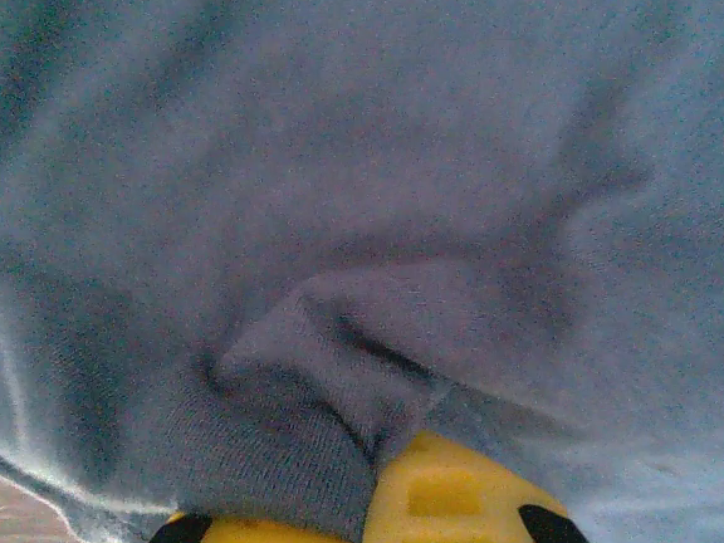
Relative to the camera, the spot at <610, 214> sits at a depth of 8 cm.
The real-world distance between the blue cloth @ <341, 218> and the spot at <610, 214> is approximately 4 cm.
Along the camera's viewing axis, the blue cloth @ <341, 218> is 8 cm out.
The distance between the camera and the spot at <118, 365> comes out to 9 cm.
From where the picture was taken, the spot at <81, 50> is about 8 cm away.
